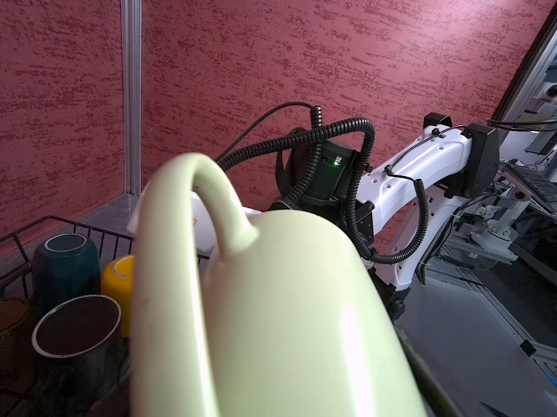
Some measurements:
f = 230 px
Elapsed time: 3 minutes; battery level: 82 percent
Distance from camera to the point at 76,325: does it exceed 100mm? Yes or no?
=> yes
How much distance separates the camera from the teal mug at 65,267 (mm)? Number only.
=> 342
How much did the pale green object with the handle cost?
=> The photo can't show what it cost.
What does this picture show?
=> A large pale green object with a handle fills the foreground, with several cups in a dark wire rack at the left and a white and black robot arm behind it, against a reddish-pink wall.
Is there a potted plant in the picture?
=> No, there isn't one.
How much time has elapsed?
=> 3 minutes.
